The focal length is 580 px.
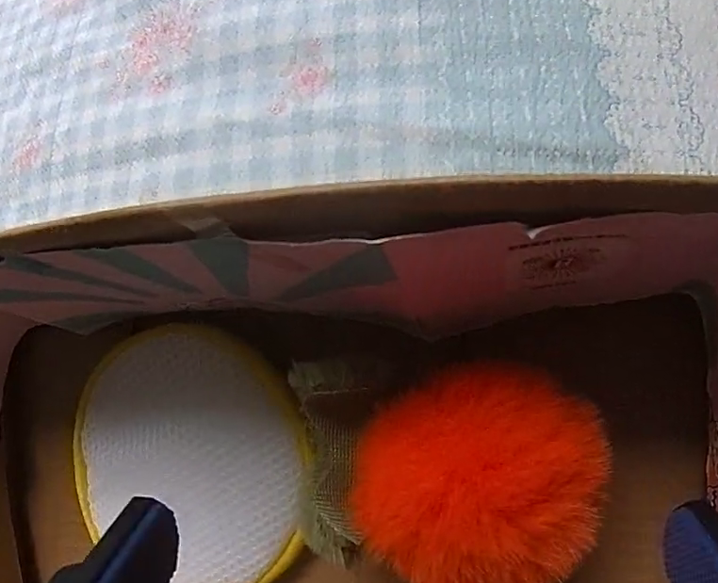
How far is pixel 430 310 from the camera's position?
16.0 cm

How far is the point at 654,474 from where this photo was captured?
0.548 feet

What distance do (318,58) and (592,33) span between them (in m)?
0.112

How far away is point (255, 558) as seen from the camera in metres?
0.190

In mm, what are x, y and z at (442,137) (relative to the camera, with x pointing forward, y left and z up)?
(210, -30, 58)

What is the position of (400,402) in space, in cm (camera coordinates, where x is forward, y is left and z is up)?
(15.4, -1.1, -3.0)

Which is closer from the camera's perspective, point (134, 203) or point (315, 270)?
point (315, 270)

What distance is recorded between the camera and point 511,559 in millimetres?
127

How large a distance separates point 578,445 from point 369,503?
56 millimetres

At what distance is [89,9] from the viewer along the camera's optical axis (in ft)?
0.916

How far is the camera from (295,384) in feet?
0.541

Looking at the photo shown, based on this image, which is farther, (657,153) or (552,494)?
(657,153)

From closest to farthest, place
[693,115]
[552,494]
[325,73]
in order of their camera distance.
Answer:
[552,494] < [693,115] < [325,73]

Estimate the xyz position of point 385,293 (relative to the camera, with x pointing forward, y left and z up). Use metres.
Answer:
(0.150, -0.007, 0.000)

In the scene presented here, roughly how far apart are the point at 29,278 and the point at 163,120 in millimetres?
113

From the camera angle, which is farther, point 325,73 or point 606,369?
point 325,73

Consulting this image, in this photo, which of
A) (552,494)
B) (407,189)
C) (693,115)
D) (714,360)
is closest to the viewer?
(407,189)

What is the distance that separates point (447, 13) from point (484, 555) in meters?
0.200

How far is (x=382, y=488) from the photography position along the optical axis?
0.466 ft

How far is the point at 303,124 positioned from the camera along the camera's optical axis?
0.226 meters

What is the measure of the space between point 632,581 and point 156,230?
0.597 feet

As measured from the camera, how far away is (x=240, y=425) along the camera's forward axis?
0.645 ft

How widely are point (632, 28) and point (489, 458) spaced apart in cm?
17.7
